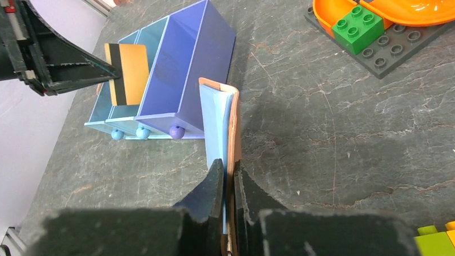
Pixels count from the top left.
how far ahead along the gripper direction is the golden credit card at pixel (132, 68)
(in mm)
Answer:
207 millimetres in the pointing direction.
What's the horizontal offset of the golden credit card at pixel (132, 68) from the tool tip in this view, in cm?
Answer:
Best guess: 13.8 centimetres left.
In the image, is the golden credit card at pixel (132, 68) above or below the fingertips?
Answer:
The golden credit card at pixel (132, 68) appears above the fingertips in the image.
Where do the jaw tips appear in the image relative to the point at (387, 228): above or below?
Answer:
In the image, the jaw tips are above the point at (387, 228).
